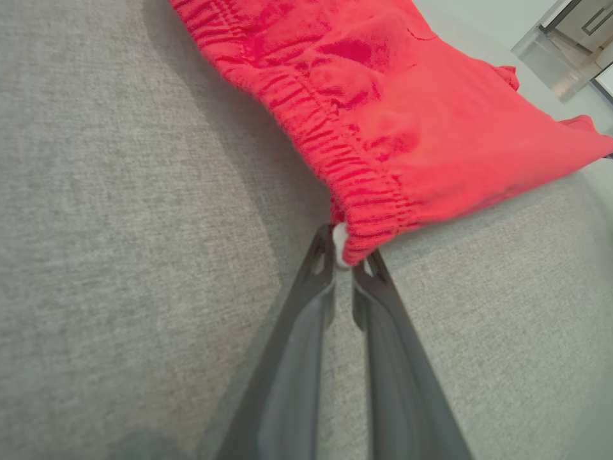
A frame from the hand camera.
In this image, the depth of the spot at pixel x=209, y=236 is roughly 9.6 centimeters.
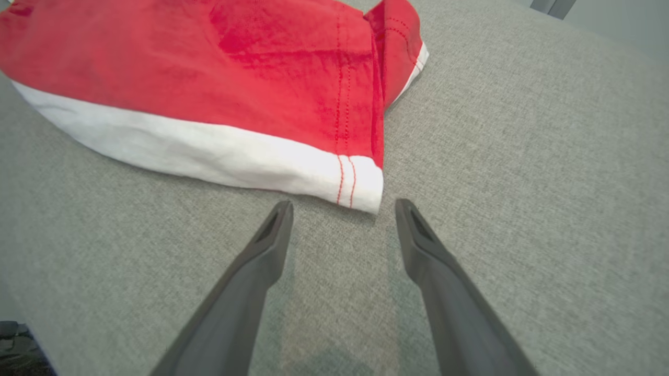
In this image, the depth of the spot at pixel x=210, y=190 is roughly 12.4 centimeters.
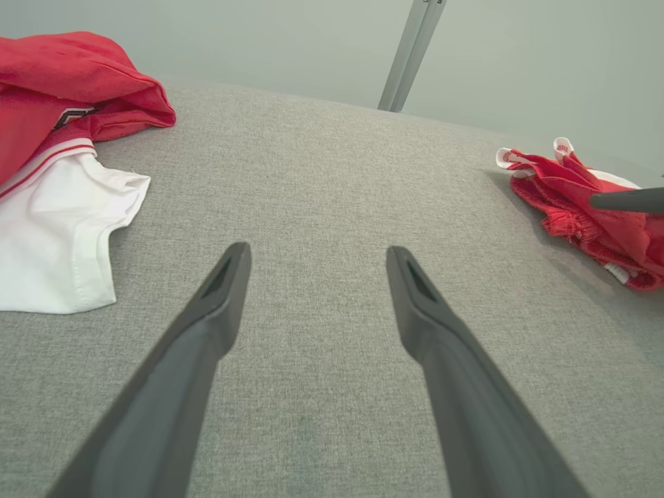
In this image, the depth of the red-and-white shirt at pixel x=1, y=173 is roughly 17.0 centimeters.
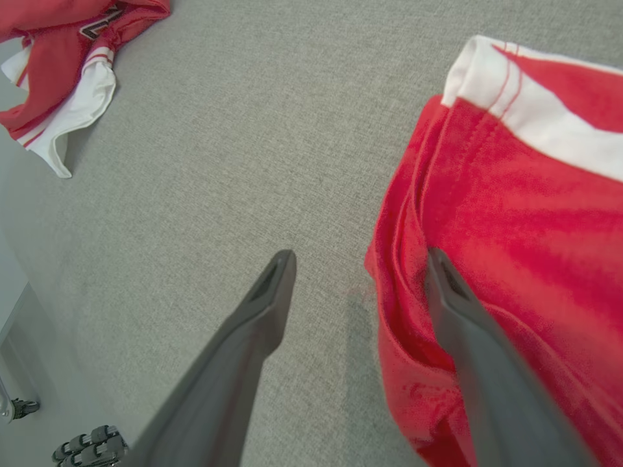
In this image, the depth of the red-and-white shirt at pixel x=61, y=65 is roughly 32.5 centimeters.
